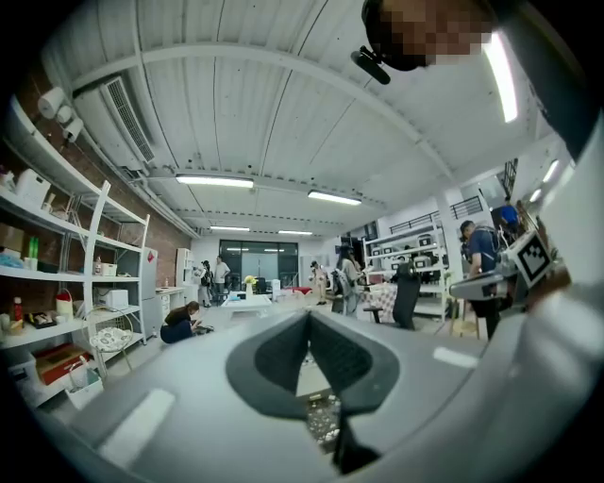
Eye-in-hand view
What's the camera depth reading for the surface at 373,168?
A) 1.9 feet
B) 3.8 feet
C) 15.0 feet
D) 7.6 feet
D
How much more distant from the viewpoint is the surface at 184,272 than the surface at 352,124?
A) 35.6 feet
B) 3.7 feet
C) 16.7 feet
D) 7.8 feet
D
Need depth of the surface at 196,297 from the camera.
A) 6.3 feet
B) 12.2 feet
B
quick check: the surface at 184,274 or the surface at 353,269 closer to cam?
A) the surface at 184,274
B) the surface at 353,269
B
